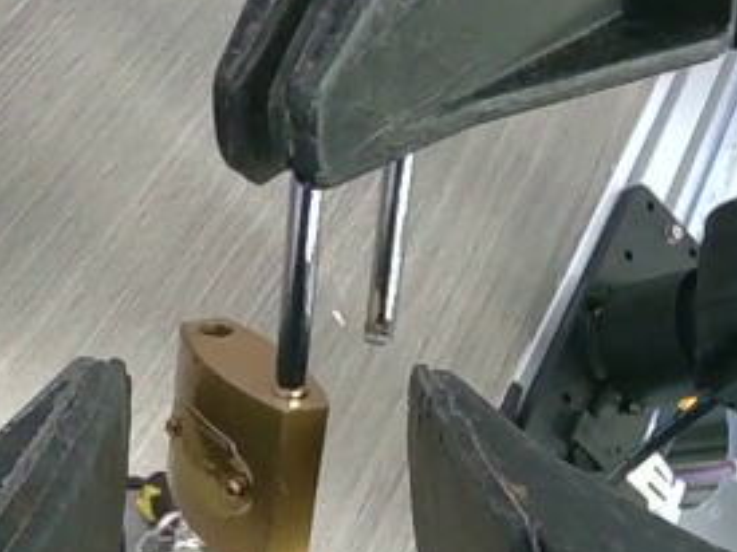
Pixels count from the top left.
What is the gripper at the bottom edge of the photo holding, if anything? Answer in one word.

Nothing

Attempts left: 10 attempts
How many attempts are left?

10 attempts

Which would the camera see as farther away: the spot at [1, 280] or the spot at [545, 422]?

spot at [545, 422]

How far away from the viewer does the padlock at [250, 462] sit, in centimetres? Leave out the unit.

13.8

Give the depth of the spot at [379, 349] relative to the camera. Measure in centimetres. Leave out the unit.

48.3

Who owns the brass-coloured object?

Can't tell from the photo.

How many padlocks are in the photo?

There is one padlock.

From where the camera stands, is the spot at [6, 87] or the spot at [540, 360] closer?

spot at [6, 87]

